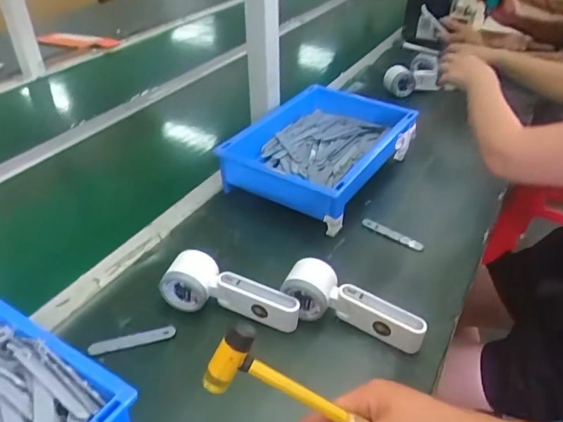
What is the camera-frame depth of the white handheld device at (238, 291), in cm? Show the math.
Edge pixels: (168, 268), (292, 331)
Real size across the view ≈ 17.0 cm
Size in the image = √((292 − 168)² + (331 − 268)²) = 139 px
Focal length ≈ 480 px
Distance = focal length × real size ÷ size in the image = 480 × 17.0 ÷ 139 = 58.7 cm
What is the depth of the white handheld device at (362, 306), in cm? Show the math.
Edge pixels: (287, 276), (417, 351)
Real size across the view ≈ 17.7 cm
Size in the image = √((417 − 287)² + (351 − 276)²) = 150 px
Distance = focal length × real size ÷ size in the image = 480 × 17.7 ÷ 150 = 56.6 cm
